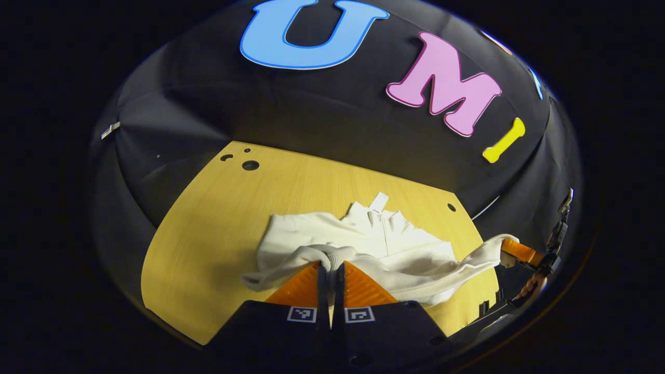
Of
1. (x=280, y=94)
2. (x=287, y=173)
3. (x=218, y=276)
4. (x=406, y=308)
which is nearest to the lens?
(x=406, y=308)

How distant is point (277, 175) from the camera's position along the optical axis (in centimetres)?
46.4

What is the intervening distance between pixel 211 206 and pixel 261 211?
0.424 ft

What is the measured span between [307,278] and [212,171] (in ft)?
1.513

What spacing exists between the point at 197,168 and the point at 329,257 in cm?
58.8

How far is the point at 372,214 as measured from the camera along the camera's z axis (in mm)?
418

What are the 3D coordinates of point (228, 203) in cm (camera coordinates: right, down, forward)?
(-24.7, 3.4, 34.2)

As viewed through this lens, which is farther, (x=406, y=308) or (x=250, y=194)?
(x=250, y=194)

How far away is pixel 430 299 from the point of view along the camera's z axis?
13.5cm

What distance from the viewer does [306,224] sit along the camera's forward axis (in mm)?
346

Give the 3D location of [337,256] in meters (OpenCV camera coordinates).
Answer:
(0.005, 0.066, 0.138)

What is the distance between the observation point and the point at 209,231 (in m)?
0.271

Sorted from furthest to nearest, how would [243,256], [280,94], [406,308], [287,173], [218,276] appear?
[287,173]
[280,94]
[243,256]
[218,276]
[406,308]

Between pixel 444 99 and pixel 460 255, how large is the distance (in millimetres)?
580

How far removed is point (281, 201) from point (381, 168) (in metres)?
0.392

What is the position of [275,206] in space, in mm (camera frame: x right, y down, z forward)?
(-137, 41, 383)

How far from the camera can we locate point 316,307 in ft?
0.225

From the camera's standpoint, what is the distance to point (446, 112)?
1.111 ft

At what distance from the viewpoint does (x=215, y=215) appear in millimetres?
307

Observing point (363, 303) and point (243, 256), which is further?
point (243, 256)

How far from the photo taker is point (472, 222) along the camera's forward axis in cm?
63.9

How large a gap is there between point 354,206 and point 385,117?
0.297 metres

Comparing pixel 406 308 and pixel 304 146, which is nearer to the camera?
pixel 406 308
